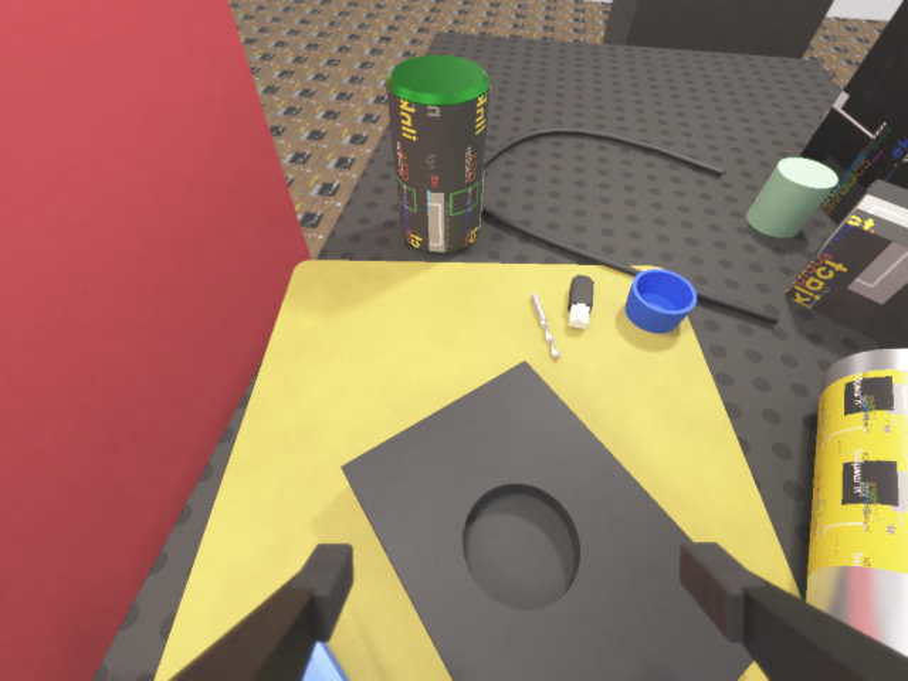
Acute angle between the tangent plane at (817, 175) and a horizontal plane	0 degrees
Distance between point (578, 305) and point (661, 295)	69 mm
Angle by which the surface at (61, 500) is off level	90 degrees
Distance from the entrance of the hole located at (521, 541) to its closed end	13 mm
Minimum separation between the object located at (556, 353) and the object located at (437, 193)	71 mm
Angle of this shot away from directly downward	38 degrees
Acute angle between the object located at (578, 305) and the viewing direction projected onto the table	13 degrees
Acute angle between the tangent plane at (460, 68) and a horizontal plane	0 degrees
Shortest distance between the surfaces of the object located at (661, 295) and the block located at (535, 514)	96 mm
